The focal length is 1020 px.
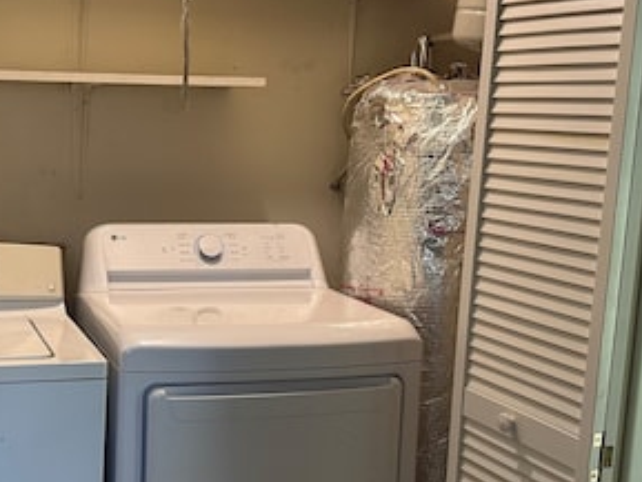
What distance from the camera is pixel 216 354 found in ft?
6.87

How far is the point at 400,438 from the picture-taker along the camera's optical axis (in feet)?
7.61

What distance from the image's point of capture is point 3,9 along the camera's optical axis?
262 centimetres

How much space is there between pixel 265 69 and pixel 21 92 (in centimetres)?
71

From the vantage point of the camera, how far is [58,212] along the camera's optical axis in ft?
9.04

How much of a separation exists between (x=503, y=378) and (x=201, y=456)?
2.06 ft

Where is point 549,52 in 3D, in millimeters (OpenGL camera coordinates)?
(400, 334, -1880)

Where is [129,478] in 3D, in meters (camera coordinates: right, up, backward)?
(-0.39, -0.49, -2.07)

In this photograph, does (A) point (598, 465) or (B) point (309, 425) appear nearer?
(A) point (598, 465)

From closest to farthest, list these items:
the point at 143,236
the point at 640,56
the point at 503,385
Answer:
1. the point at 640,56
2. the point at 503,385
3. the point at 143,236

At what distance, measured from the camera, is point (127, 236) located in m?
2.57

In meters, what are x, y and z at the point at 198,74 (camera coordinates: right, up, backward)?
(-0.35, 0.47, -2.88)

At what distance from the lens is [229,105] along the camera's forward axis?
2926 mm

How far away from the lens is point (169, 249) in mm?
2585

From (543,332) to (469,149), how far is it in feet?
2.59

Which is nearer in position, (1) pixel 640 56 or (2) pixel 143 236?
(1) pixel 640 56

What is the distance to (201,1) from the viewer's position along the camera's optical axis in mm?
2854

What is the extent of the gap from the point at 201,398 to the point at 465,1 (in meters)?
1.26

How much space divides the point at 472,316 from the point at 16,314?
3.57 ft

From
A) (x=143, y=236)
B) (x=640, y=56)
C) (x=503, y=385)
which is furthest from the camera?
(x=143, y=236)

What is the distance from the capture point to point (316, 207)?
10.1 feet

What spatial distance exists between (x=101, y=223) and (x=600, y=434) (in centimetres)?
155

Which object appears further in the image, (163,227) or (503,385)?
(163,227)
